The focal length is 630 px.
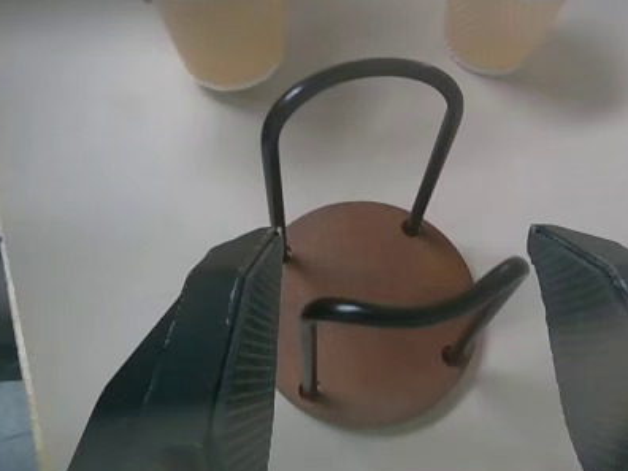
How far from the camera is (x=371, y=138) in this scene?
0.327 meters

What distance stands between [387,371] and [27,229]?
0.185m

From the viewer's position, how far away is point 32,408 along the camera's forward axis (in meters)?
0.281

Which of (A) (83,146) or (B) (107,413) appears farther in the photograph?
(A) (83,146)

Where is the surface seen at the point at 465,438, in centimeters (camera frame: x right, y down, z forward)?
(6.4, 8.6, 26.8)

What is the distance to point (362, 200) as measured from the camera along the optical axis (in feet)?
1.022

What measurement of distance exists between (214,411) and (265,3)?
26.4cm

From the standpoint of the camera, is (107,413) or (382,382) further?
(382,382)

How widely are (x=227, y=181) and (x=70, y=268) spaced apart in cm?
8.4

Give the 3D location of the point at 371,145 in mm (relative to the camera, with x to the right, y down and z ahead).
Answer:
(31, -48, 326)

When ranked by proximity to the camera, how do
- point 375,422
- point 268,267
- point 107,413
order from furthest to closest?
point 375,422
point 268,267
point 107,413

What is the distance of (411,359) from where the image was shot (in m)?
0.279

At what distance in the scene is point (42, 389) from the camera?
0.927 feet

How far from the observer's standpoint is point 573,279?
85mm

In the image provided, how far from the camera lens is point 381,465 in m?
0.264

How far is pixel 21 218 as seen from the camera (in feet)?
1.024

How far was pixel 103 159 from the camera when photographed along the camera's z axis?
325 millimetres

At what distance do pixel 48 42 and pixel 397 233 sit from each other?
225mm

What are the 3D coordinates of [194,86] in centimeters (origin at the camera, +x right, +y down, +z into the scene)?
(-6.5, -8.2, 34.0)

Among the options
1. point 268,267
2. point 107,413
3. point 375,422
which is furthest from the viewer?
point 375,422

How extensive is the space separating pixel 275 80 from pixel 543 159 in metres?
0.151

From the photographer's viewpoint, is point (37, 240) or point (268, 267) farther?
point (37, 240)

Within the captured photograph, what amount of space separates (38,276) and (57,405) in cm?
6.1
